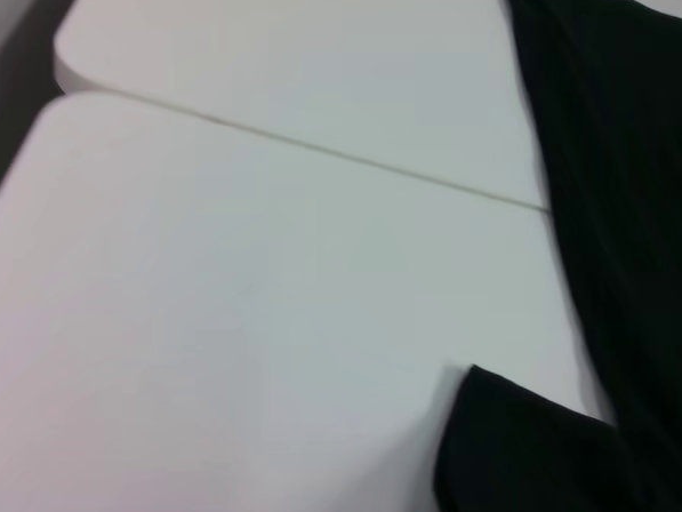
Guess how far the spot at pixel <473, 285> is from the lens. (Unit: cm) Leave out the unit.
32.9
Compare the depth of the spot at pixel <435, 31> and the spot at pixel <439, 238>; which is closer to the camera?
spot at pixel <439, 238>
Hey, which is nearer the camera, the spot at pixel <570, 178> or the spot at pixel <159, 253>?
spot at pixel <159, 253>
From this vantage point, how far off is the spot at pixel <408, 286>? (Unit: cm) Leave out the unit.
31.2
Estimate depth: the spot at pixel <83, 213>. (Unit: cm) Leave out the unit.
29.3
